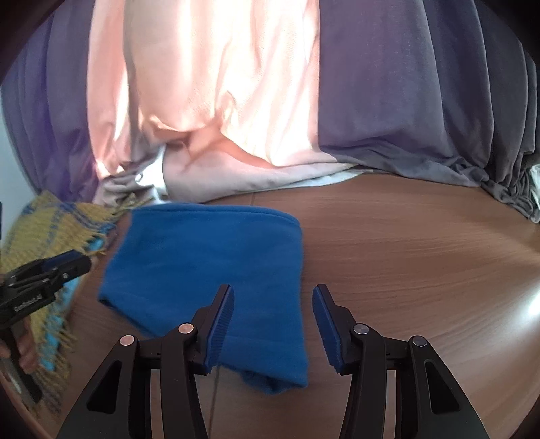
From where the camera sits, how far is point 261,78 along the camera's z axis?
0.238 metres

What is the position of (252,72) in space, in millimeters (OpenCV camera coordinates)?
(-27, -228, 229)

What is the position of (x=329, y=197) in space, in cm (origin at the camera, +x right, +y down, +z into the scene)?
(9.7, -6.1, 33.5)

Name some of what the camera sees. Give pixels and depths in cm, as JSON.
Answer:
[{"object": "wooden table", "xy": [422, 257], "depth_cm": 22.3}]

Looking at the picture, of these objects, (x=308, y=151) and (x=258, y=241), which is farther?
(x=308, y=151)

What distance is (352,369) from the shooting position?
0.063 meters

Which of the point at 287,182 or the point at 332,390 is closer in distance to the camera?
the point at 332,390

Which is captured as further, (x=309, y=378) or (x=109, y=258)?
(x=109, y=258)

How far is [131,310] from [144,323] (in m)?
0.020

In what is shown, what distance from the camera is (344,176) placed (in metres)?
0.376

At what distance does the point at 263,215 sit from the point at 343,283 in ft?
0.377

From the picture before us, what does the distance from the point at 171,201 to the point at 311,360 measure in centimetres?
33.8

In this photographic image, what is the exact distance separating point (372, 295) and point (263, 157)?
0.291 m

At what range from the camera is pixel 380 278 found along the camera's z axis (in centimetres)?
21.1

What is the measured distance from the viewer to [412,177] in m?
0.366

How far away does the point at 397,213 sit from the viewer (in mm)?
289

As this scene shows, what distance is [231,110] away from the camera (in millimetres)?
276

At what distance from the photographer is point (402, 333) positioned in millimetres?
160
